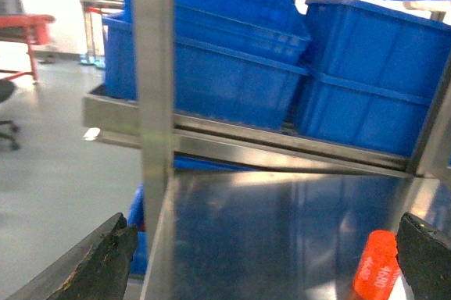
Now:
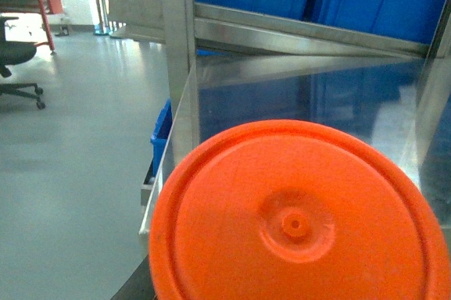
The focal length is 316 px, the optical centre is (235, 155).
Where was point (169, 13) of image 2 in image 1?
[146, 131]
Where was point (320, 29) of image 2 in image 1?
[302, 142]
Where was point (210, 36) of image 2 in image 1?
[189, 150]
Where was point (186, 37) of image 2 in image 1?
[163, 152]
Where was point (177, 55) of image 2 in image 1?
[153, 168]
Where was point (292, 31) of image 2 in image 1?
[274, 143]
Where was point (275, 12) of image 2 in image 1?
[257, 117]
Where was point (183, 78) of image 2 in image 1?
[158, 190]
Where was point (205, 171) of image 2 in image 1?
out of view
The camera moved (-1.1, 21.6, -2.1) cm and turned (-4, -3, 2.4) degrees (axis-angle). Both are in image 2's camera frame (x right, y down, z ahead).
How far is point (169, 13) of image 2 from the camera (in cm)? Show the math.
Same point in image 1: (146, 131)
Lens distortion: small
With the camera's turn undone = (146, 131) rotated by (4, 3, -2.4) degrees = (162, 113)
Parallax in y = 113 - 13 = 100 px
Pixels from centre = 113 - 155 = -42 px
Depth = (focal length · move down - pixels from centre · move ahead) / parallax = (316 · 21.6 - (-42) · (-2.1)) / 100 = (6825.6 - 88.2) / 100 = 6737.4 / 100 = 67.4 cm
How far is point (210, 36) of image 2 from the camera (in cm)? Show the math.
Same point in image 1: (189, 150)
Lens distortion: small
With the camera's turn undone = (189, 150) rotated by (4, 3, -2.4) degrees = (205, 130)
Parallax in y = 130 - 36 = 94 px
Pixels from centre = 130 - 155 = -25 px
Depth = (focal length · move down - pixels from centre · move ahead) / parallax = (316 · 21.6 - (-25) · (-2.1)) / 94 = (6825.6 - 52.5) / 94 = 6773.1 / 94 = 72.1 cm
